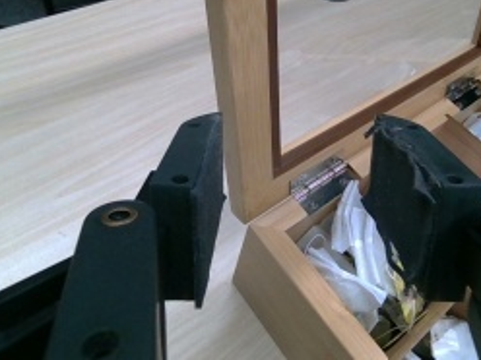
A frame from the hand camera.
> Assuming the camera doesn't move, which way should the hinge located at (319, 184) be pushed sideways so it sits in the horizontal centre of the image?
left
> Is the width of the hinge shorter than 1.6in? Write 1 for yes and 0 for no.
1
